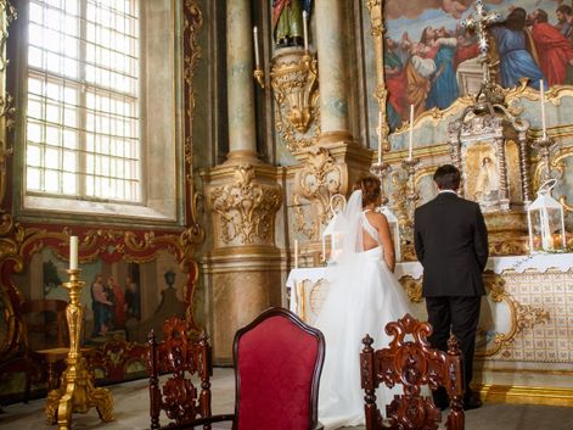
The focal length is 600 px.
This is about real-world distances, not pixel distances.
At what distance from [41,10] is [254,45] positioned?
2.71 metres

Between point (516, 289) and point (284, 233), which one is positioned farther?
point (284, 233)

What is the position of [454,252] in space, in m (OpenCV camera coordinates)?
(1.20, 0.27, 4.23)

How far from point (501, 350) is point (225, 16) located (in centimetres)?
621

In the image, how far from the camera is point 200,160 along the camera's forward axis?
26.6 feet

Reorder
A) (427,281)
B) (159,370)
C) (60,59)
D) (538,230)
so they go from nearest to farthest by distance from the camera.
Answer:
1. (159,370)
2. (427,281)
3. (538,230)
4. (60,59)

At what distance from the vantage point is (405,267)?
16.9 ft

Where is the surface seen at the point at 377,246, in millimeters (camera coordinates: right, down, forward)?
(687, 237, 4473)

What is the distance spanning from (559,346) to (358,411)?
5.21 ft

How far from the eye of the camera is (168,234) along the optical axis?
7.50 meters

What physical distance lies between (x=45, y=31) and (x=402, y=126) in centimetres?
433

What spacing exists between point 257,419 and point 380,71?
18.3ft

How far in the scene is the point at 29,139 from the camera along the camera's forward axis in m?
6.76

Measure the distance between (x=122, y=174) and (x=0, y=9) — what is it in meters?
2.34

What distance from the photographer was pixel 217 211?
7954mm

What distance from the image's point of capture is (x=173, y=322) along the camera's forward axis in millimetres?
3409

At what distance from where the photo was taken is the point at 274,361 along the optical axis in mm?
2870

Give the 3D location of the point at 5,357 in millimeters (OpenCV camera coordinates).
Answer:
(-2594, 1317, 5703)

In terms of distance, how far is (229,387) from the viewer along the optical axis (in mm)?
5855

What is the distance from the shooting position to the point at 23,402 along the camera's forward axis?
5.73 meters

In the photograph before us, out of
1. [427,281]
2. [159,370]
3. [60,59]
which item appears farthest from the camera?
[60,59]

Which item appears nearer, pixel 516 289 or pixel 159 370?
pixel 159 370

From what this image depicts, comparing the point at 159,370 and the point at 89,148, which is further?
the point at 89,148
